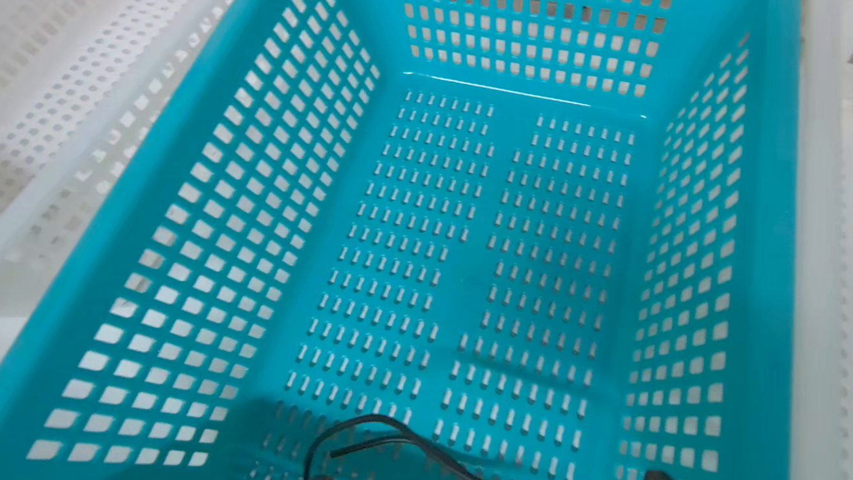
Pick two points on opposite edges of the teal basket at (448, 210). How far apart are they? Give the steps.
True span ≈ 26.7 cm
Opposite edges: (66, 264), (792, 280)
Apparent span = √((792 - 66)² + (280 - 264)²) = 726 px
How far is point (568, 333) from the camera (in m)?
0.248
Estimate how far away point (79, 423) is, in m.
0.172
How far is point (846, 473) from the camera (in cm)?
21.4
